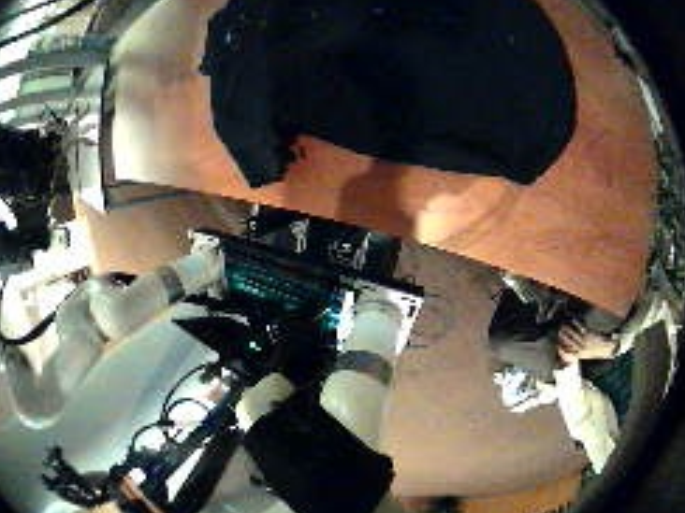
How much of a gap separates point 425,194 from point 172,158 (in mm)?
538

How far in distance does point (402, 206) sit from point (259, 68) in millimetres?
300

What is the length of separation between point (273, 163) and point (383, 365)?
340mm

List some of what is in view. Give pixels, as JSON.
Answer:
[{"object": "dark garment", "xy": [397, 46]}]

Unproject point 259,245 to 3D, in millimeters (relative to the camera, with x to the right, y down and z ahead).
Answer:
(-192, -26, 469)

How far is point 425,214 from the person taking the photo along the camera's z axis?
0.280 m

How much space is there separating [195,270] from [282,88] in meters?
0.433

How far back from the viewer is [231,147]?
30.5cm

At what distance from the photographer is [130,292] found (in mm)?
287

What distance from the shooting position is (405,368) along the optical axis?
135.2cm

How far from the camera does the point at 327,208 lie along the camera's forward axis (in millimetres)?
317

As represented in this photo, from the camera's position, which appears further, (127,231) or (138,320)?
(127,231)

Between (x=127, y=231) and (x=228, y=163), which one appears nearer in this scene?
(x=228, y=163)

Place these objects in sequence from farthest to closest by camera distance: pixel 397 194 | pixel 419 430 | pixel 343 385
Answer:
pixel 419 430 > pixel 397 194 > pixel 343 385

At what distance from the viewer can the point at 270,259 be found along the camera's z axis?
0.451 m

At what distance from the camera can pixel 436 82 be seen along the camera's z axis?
209 mm

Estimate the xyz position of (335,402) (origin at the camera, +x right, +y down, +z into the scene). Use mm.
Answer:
(-3, 175, 226)

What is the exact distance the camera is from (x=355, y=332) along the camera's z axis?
35.0 cm
